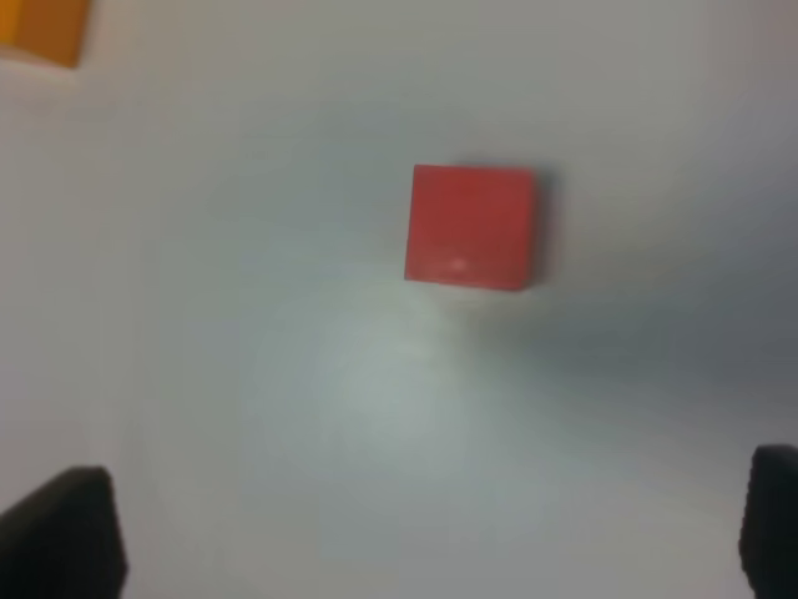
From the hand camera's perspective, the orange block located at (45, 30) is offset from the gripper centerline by 5.9 centimeters up.
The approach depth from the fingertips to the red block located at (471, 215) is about 14.1 centimeters.
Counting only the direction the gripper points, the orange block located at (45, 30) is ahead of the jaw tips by 22.5 centimeters.
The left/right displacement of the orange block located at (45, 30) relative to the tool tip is 14.5 centimeters left.
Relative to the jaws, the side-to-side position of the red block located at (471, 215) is 2.1 centimeters right.
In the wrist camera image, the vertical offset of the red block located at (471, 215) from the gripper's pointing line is 0.7 centimeters up.
